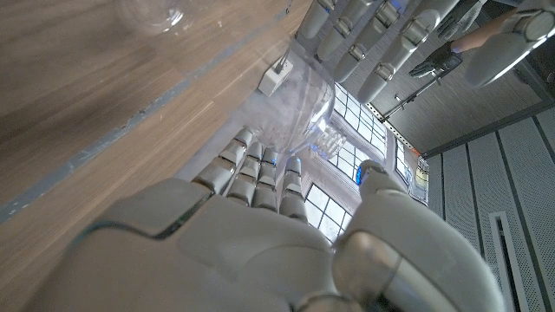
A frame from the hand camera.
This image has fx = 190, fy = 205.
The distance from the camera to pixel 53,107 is 0.12 m.
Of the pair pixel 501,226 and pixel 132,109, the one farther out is pixel 501,226.
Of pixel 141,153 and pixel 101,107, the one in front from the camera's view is pixel 101,107.
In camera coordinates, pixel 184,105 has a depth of 0.27 m.
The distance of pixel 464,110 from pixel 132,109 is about 2.32 m.
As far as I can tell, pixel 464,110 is 1.68 m from the camera.
